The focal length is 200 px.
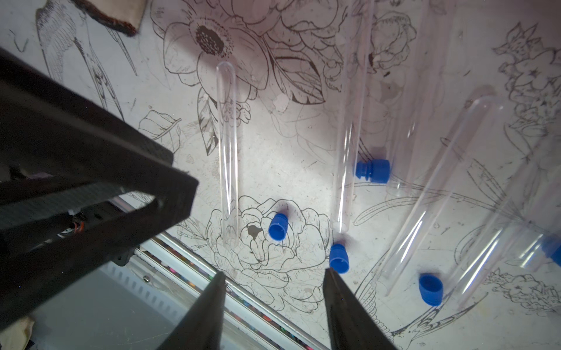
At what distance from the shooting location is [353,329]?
0.063m

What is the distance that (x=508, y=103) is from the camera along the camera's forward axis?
0.115 meters

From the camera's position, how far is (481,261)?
14.9 centimetres

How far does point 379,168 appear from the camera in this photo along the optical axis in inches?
5.21

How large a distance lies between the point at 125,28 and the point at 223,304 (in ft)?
0.614

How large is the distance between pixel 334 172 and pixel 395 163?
4.2 cm

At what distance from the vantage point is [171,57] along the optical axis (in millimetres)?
154

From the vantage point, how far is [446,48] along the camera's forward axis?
114 millimetres

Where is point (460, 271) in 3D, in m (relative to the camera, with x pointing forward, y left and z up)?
(0.156, -0.146, -0.074)

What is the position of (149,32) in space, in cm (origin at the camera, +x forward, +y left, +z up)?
(15.2, 9.7, 10.0)

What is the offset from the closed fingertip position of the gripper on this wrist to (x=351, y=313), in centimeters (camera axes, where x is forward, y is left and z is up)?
(-2.7, -2.6, 0.5)

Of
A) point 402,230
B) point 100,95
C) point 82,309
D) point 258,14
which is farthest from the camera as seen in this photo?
point 82,309

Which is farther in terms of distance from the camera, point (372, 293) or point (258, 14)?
point (372, 293)

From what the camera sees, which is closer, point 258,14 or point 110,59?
point 258,14

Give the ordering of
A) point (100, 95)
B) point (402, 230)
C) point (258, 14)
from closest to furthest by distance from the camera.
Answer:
point (258, 14) → point (402, 230) → point (100, 95)

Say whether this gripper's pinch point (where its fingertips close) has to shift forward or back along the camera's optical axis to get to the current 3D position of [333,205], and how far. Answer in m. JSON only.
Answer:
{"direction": "forward", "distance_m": 0.065}

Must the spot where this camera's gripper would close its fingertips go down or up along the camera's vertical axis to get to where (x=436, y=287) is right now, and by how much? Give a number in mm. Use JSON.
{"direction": "down", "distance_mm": 34}

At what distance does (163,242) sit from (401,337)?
0.878 feet

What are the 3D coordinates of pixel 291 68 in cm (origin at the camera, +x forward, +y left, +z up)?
(13.7, -1.1, 6.6)

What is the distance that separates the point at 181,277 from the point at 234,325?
8.7 centimetres

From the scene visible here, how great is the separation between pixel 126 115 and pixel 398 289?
28.7 cm

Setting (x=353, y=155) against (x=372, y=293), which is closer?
(x=353, y=155)

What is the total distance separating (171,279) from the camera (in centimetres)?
24.8

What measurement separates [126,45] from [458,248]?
30.1cm

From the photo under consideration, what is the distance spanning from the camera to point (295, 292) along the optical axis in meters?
0.206

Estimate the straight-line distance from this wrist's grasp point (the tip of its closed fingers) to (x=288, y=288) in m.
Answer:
0.129

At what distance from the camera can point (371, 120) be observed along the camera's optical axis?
0.135m
